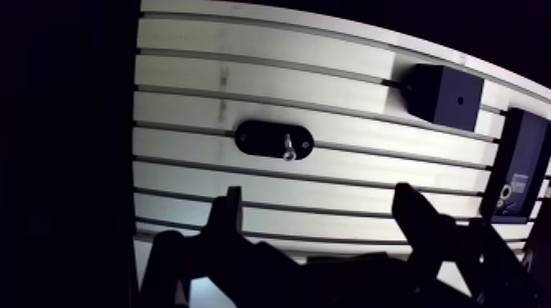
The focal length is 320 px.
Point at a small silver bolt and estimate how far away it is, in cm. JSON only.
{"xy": [288, 149], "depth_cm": 37.7}
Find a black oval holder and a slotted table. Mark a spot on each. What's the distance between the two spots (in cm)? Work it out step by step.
Black oval holder: at (261, 138), depth ~ 40.8 cm
Slotted table: at (198, 176), depth ~ 43.6 cm
Offset across the image ~ 10.3 cm
Depth offset = 43.6 - 40.8 = 2.8 cm
Distance = sqrt(offset across the image**2 + depth offset**2) = sqrt(10.3**2 + 2.8**2) = 10.7 cm
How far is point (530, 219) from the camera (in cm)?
49.1
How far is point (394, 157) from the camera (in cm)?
43.7
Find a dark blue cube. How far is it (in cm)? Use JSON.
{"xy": [443, 97], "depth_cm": 33.8}
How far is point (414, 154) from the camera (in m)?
0.440
